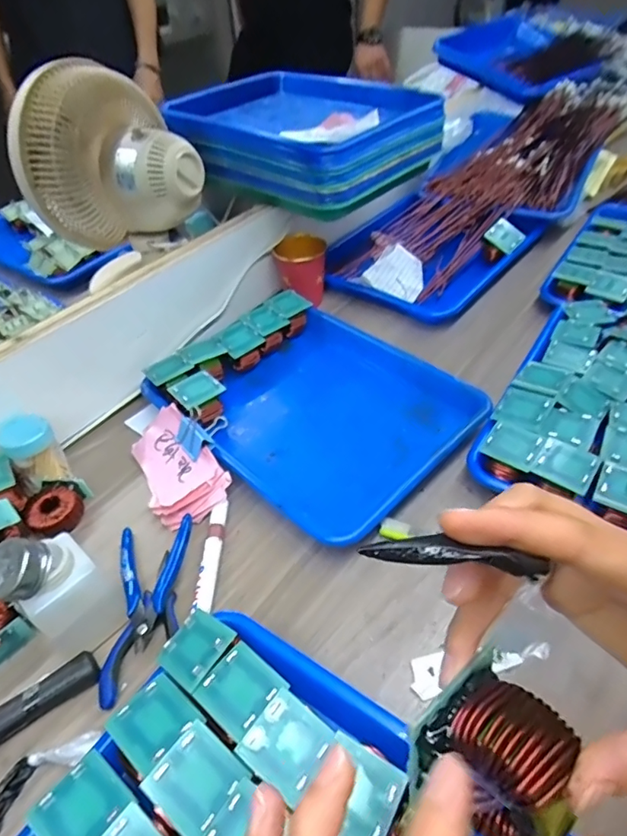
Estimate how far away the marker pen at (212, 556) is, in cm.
45.2
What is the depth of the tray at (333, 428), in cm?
56.4
